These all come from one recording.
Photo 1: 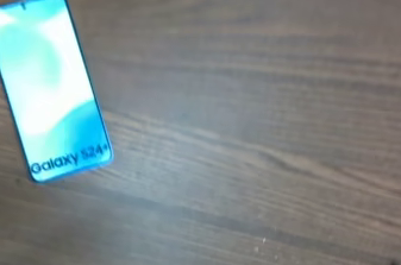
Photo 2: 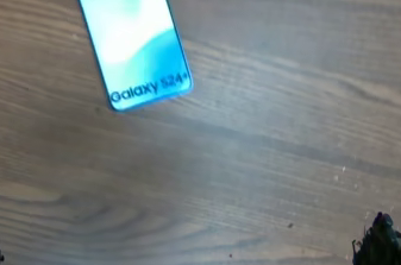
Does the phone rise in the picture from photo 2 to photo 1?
No

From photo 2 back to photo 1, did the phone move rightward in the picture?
No

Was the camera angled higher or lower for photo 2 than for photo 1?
Lower

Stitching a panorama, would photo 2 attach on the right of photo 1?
No

